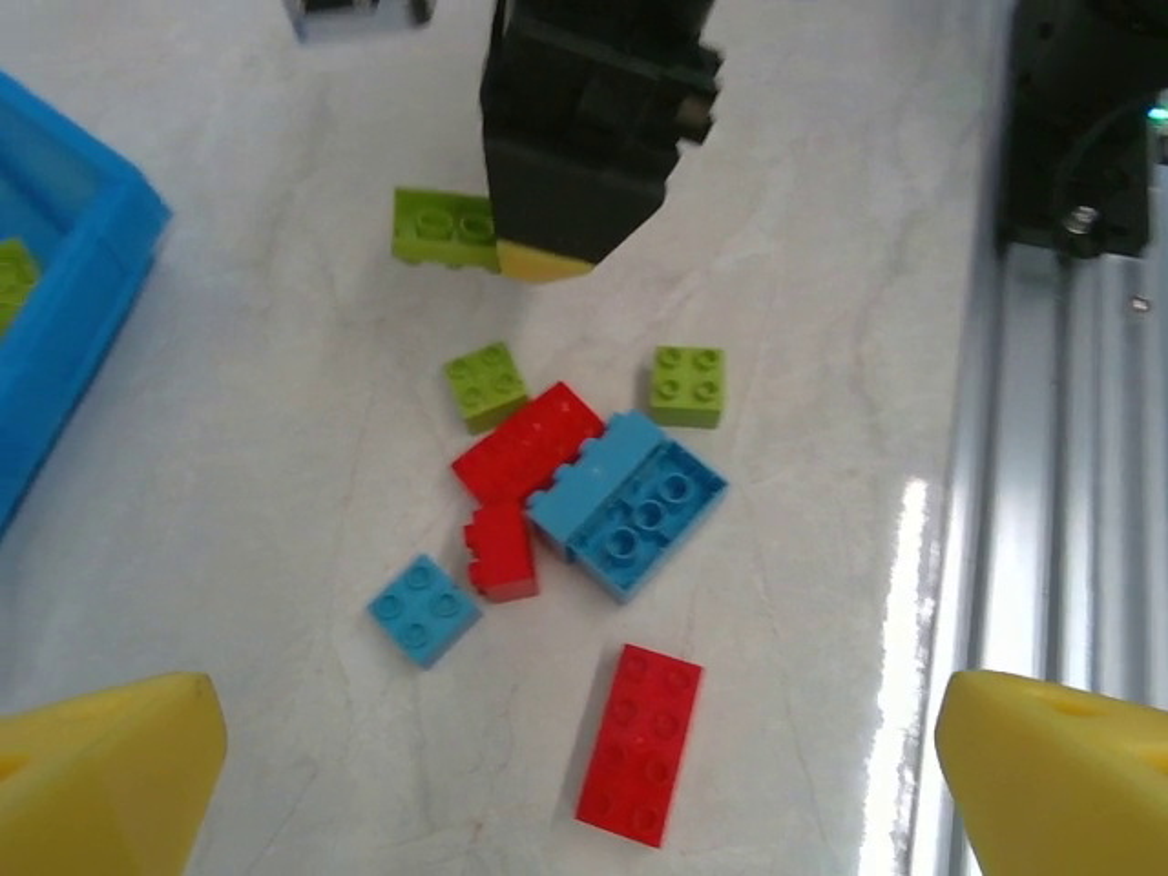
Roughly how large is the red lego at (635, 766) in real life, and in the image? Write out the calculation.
Real span ≈ 6.2 cm
Edges: (617, 832), (667, 657)
Span in pixels = √((667 − 617)² + (832 − 657)²) = 182 px
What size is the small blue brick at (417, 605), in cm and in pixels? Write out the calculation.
Real span ≈ 3.6 cm
Edges: (392, 580), (454, 642)
Span in pixels = √((454 − 392)² + (642 − 580)²) = 88 px
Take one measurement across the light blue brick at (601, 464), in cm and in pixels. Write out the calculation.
Real span ≈ 6.4 cm
Edges: (545, 534), (641, 415)
Span in pixels = √((641 − 545)² + (534 − 415)²) = 153 px
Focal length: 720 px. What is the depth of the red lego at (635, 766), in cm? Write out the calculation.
Distance from the camera = focal length × real span ÷ span in pixels = 720 × 6.2 ÷ 182 = 24.5 cm
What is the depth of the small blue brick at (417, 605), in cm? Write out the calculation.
Distance from the camera = focal length × real span ÷ span in pixels = 720 × 3.6 ÷ 88 = 29.5 cm
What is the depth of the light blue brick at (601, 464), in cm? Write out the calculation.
Distance from the camera = focal length × real span ÷ span in pixels = 720 × 6.4 ÷ 153 = 30.1 cm
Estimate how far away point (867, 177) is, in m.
0.388
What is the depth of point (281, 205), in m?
0.404
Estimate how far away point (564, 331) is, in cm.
35.6
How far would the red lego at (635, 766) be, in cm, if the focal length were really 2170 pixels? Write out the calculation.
Distance from the camera = focal length × real span ÷ span in pixels = 2170 × 6.2 ÷ 182 = 73.9 cm
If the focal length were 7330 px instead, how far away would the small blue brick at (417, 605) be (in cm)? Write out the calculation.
Distance from the camera = focal length × real span ÷ span in pixels = 7330 × 3.6 ÷ 88 = 299.9 cm
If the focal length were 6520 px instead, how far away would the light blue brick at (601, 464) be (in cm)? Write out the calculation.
Distance from the camera = focal length × real span ÷ span in pixels = 6520 × 6.4 ÷ 153 = 272.7 cm
